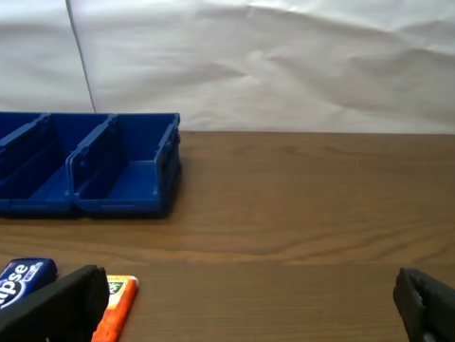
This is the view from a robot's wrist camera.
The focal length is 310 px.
I'm aiming for the tray seen at [128, 180]: left or right from here?
I'd say left.
With 0.6 metres more along my pointing direction, would I still be short of the tray seen at [128, 180]?
no
hmm, the blue pack seen at [9, 284]... left of my hand or right?
Left!
Measured only along the gripper's pointing direction, how far away from the fingertips is the blue pack seen at [9, 284], in m?
I'd say 0.110 metres.
Operator here: in the gripper camera, should I jog up or down to aim at the blue pack seen at [9, 284]?
Go down.
